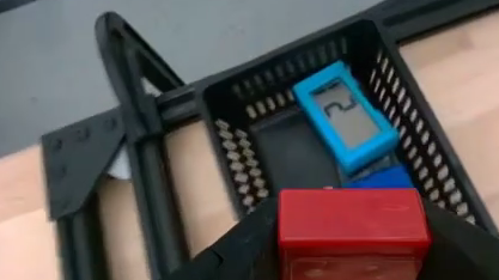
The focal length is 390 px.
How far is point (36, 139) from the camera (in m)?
1.242
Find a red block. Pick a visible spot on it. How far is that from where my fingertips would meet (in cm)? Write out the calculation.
Where the fingertips would meet: pixel (343, 212), depth ≈ 11.0 cm
Red block: pixel (353, 231), depth ≈ 8.4 cm
Forward = object depth − fingertip depth = 8.4 − 11.0 = -2.6 cm
Right of the fingertips ≈ 0.0 cm
Down from the fingertips ≈ 0.0 cm
Straight-line distance = √(forward² + right² + down²) = √((-2.6)² + 0.0² + 0.0²) = 2.6 cm
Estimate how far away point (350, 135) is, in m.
0.214
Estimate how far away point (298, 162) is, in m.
0.247
